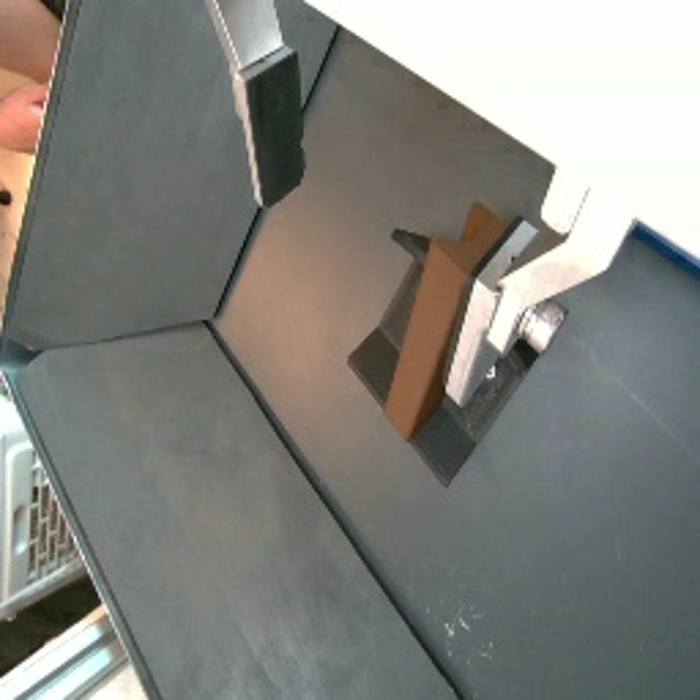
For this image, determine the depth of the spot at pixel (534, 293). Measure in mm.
106 millimeters.

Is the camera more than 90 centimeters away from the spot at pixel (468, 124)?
Nope.

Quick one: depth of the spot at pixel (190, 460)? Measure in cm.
46.1 centimeters.

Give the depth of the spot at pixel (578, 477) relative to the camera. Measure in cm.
33.2 centimeters.

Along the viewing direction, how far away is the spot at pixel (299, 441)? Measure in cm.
46.8 centimeters.

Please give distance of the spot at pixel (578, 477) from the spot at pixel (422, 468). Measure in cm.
12.9 centimeters.

